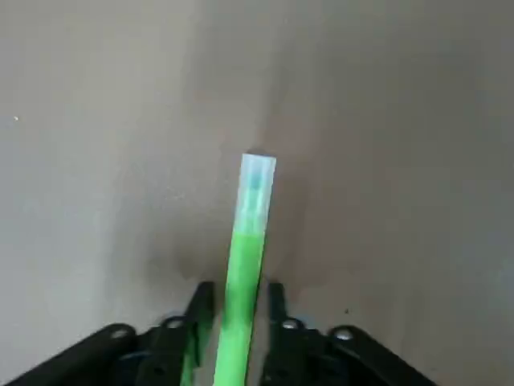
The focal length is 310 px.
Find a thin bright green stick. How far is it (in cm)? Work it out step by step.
Pixel: (245, 257)
Endpoints: (227, 269), (261, 273)
Apparent size = √((261 - 227)² + (273 - 269)²) = 34 px
True size ≈ 1.6 cm
Distance from the camera = focal length × true size / apparent size = 310 × 1.6 / 34 = 14.6 cm
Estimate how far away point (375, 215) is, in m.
0.144
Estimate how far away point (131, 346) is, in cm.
10.3
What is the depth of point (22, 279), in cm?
15.1
